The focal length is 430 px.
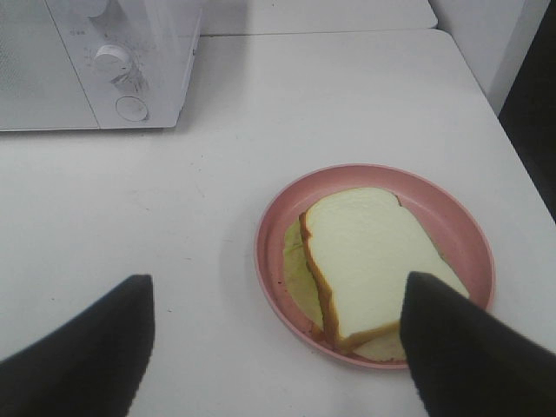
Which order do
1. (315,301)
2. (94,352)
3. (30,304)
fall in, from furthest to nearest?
(30,304), (315,301), (94,352)

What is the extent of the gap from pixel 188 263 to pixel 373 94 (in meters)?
0.344

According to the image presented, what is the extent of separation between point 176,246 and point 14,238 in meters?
0.168

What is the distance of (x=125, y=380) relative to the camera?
0.325ft

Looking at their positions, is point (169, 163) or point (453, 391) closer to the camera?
point (453, 391)

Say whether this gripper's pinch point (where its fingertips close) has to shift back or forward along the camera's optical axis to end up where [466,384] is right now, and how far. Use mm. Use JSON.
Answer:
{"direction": "back", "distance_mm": 34}

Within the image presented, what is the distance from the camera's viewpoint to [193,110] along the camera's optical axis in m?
0.577

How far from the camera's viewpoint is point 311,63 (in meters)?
0.645

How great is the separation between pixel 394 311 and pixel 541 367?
0.265m

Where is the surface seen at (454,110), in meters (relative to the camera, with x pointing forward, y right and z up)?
(0.566, 0.229, 0.105)

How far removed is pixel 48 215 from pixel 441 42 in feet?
1.965

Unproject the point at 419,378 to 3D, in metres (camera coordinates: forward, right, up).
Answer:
(0.111, 0.036, -0.047)

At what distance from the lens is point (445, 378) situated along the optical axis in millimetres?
96

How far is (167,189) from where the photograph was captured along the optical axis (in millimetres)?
484

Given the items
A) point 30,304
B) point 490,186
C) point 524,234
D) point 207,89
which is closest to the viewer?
point 30,304

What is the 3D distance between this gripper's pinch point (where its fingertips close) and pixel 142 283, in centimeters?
3.7

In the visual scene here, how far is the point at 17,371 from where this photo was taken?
7.2 cm

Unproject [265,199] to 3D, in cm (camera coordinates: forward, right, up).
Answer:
(47.1, -1.4, -0.8)

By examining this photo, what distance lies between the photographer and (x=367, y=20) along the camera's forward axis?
0.723m

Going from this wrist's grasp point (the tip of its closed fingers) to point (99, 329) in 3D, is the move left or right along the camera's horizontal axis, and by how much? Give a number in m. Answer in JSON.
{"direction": "left", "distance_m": 0.036}

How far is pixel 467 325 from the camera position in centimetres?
8.8

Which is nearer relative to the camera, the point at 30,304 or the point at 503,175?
the point at 30,304

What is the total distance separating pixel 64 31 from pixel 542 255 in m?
0.513

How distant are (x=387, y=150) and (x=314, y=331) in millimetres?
252

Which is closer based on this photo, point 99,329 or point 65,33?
point 99,329

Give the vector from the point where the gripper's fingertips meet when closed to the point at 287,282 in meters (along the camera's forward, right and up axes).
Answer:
(0.263, 0.008, -0.049)

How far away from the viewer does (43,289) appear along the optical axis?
0.405m
